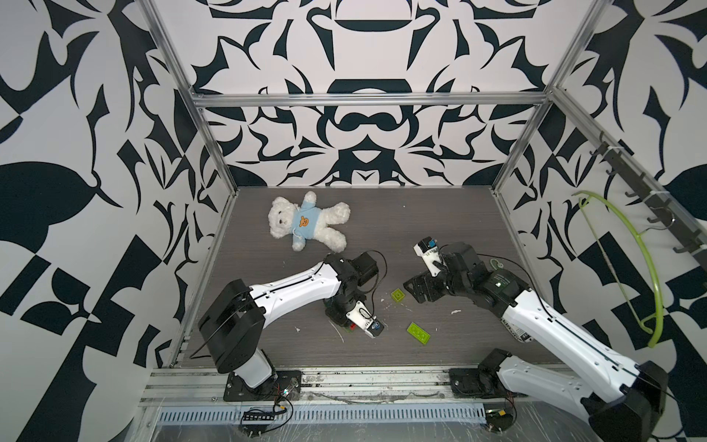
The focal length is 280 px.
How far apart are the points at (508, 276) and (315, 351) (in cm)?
56.3
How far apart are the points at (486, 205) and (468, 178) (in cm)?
14.3
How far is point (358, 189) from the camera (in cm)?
124.5
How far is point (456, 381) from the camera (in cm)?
75.6
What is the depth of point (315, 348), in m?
0.818
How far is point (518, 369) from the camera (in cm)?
61.1
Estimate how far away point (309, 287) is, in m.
0.526
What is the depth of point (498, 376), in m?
0.640
